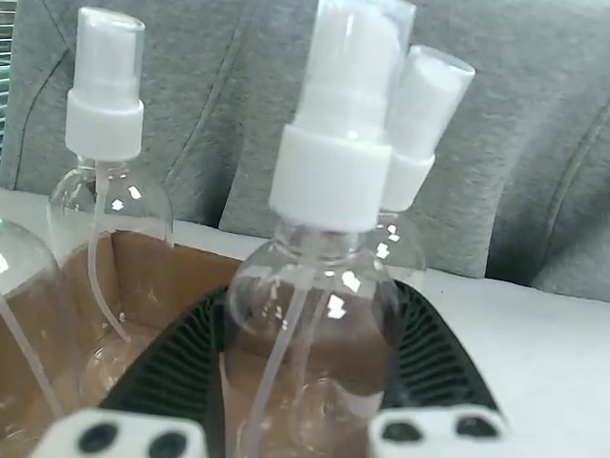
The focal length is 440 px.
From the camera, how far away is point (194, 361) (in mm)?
98

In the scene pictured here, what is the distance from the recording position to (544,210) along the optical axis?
290mm

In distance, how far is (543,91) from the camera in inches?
9.80

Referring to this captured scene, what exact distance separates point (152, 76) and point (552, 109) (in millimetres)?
254

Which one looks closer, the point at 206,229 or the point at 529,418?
the point at 529,418

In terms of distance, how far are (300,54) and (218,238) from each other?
14.4 centimetres

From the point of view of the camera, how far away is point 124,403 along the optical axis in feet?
0.270

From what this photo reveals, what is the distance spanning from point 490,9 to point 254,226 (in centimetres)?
19.7

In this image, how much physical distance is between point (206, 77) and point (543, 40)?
7.82 inches

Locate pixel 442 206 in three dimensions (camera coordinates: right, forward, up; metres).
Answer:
(0.091, 0.289, 0.015)

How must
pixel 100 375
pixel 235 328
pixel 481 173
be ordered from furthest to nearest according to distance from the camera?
pixel 481 173 > pixel 100 375 > pixel 235 328

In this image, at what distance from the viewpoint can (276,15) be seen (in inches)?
9.78

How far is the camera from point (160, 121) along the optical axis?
0.310 meters

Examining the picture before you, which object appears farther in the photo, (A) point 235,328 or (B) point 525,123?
(B) point 525,123

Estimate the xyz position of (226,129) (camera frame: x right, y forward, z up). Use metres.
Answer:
(-0.052, 0.292, 0.066)

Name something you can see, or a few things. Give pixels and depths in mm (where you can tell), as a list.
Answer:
- cardboard box [178,278]
- grey sofa [537,141]: 266 mm
- upright clear bottle [319,335]

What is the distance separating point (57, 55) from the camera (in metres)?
0.319

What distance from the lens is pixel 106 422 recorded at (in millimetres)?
75
